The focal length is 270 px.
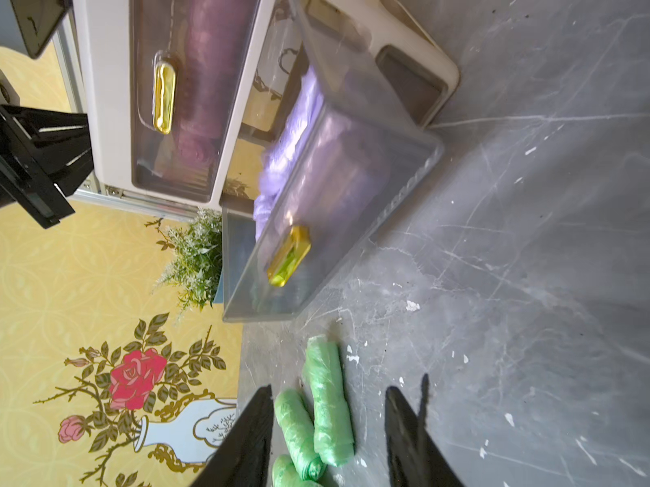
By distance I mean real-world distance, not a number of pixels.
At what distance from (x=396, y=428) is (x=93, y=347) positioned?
83.5cm

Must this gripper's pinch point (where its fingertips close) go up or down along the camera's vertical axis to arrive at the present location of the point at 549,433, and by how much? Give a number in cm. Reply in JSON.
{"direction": "down", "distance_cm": 4.0}

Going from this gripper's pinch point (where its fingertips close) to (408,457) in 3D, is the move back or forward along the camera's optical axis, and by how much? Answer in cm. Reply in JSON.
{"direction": "back", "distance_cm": 3.1}

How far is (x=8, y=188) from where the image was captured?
0.704 feet

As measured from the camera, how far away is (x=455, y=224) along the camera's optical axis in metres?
0.21

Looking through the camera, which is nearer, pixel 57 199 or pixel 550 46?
pixel 550 46

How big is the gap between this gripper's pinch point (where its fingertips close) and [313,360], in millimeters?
211

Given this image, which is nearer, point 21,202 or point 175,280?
point 21,202

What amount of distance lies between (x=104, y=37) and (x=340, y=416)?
33.6 cm

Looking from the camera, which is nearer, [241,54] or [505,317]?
[505,317]

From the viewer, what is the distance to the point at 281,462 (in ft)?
1.10

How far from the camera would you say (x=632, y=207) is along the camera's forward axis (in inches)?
5.12

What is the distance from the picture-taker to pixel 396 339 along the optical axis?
0.798 feet

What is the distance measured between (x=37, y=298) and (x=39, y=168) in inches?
24.86

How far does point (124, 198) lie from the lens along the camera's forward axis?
758mm

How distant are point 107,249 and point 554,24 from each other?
92.7cm

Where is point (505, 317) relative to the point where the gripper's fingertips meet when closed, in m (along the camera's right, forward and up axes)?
(0.111, 0.074, 0.009)

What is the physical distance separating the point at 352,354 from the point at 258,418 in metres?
0.23

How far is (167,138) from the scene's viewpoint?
23.1cm

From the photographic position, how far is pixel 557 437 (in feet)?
0.46

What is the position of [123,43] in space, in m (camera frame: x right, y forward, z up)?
(-0.133, 0.180, 0.123)

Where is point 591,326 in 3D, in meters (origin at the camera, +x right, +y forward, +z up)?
(0.130, 0.135, -0.038)

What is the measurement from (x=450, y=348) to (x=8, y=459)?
85.6 centimetres

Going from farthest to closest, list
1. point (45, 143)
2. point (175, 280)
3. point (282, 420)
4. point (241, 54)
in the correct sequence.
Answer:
point (175, 280) → point (282, 420) → point (45, 143) → point (241, 54)

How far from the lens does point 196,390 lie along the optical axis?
703 mm

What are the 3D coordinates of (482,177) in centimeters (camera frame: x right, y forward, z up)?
(11.3, 19.9, 4.4)

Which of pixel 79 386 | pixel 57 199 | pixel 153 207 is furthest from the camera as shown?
pixel 153 207
